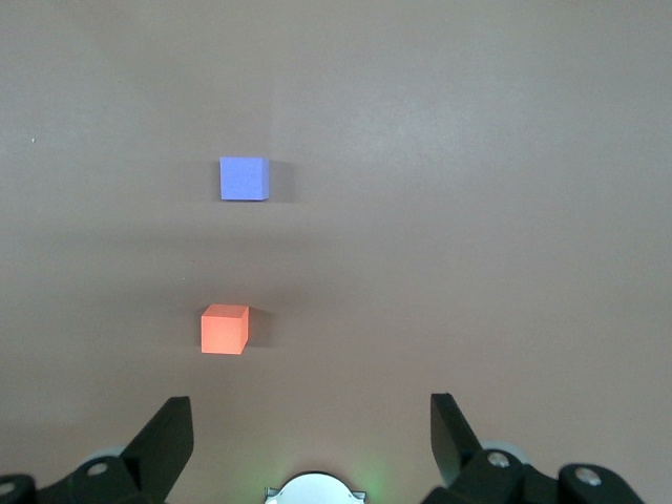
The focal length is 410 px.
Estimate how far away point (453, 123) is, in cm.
61.5
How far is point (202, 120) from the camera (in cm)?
61.6
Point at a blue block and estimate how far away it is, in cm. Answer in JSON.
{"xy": [244, 173], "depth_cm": 57.2}
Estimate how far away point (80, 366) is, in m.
0.702
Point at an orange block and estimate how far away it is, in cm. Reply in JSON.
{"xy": [225, 322], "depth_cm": 62.5}
